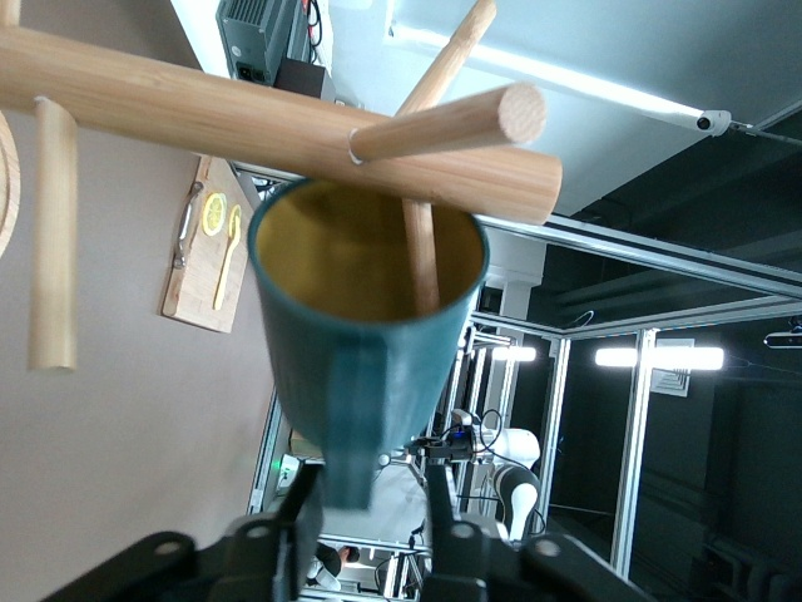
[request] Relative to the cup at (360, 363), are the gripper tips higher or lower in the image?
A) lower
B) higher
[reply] A) lower
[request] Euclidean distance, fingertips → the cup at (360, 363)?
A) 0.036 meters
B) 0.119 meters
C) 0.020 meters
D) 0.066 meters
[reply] D) 0.066 meters
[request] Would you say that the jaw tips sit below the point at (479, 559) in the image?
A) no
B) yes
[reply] A) no
